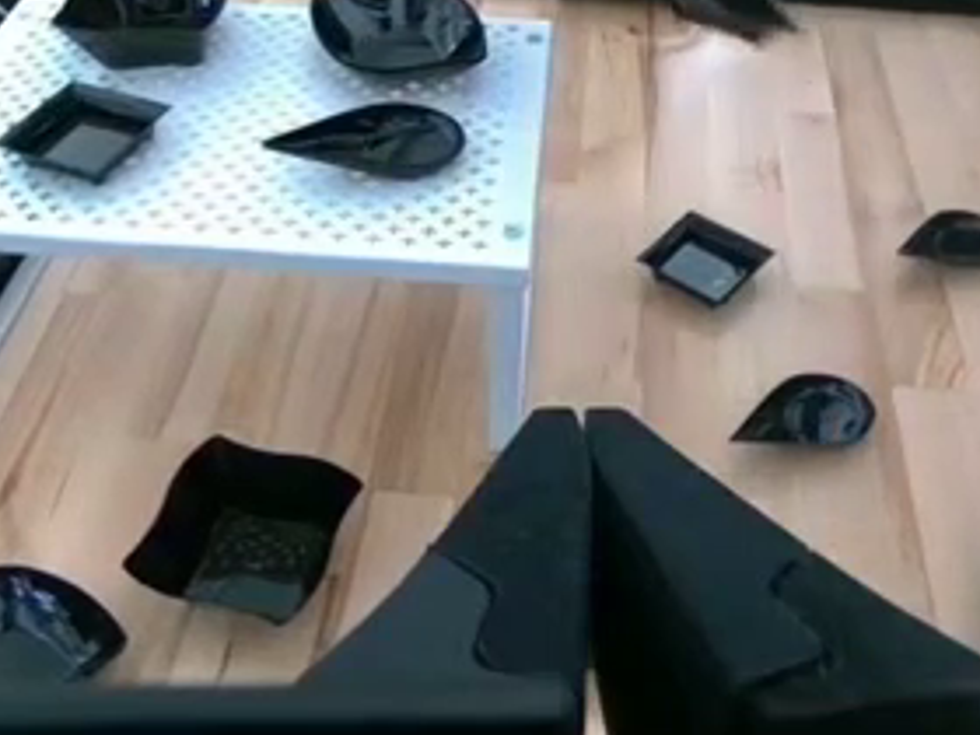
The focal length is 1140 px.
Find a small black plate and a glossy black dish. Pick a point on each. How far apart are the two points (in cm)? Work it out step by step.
Small black plate: at (82, 134), depth ≈ 55.1 cm
Glossy black dish: at (239, 540), depth ≈ 53.1 cm
Gap in the image plane ≈ 20.9 cm
Depth gap = 55.1 − 53.1 = 2.0 cm
Distance = √(gap in the image plane² + depth gap²) = √(20.9² + 2.0²) = 21.0 cm
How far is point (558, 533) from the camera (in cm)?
7.8
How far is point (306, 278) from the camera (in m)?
0.70
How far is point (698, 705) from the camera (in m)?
0.07
